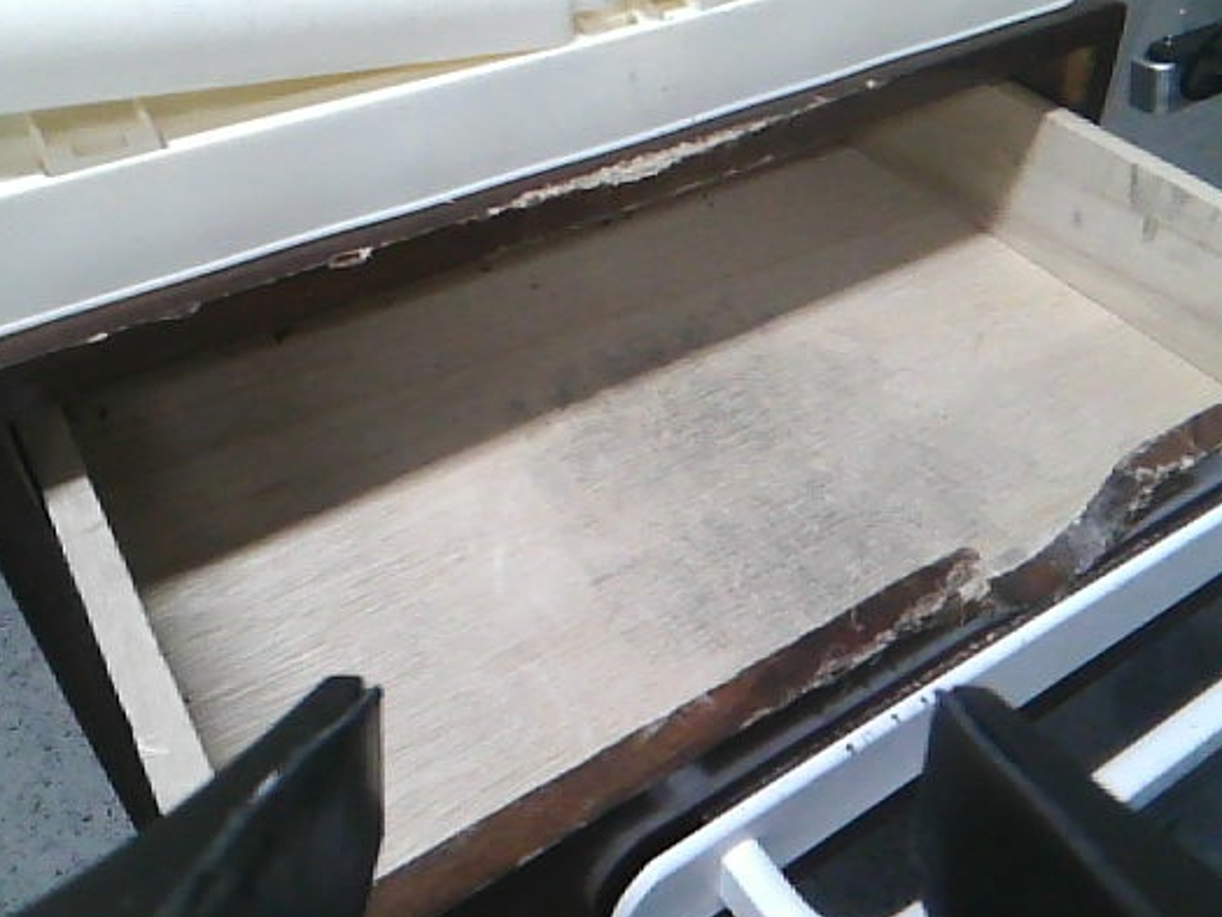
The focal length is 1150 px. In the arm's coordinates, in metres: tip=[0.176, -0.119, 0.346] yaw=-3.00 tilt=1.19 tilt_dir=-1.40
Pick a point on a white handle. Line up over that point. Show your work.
White handle: at (1202, 717)
Where the gripper would land: below the picture
Error right in the picture ≈ 0.102 m
Error up in the picture ≈ 0.063 m
Picture right, in the arm's axes = (cos(yaw), sin(yaw)) = (cos(-3.00), sin(-3.00)) = (-0.990, -0.141)
Picture up, in the arm's axes = (-sin(yaw), cos(yaw)) = (0.141, -0.990)
Move = error right × picture right + error up × picture up = 0.102 × (-0.990, -0.141) + 0.063 × (0.141, -0.990) = (-0.092, -0.077) m
Target = tip + move = (0.176, -0.119) + (-0.092, -0.077) = (0.084, -0.196) m
Length of the move = √((-0.092)² + (-0.077)²) = 0.120 m
Lined up already (within 0.02 m)? 0.120 ≥ 0.02, so no
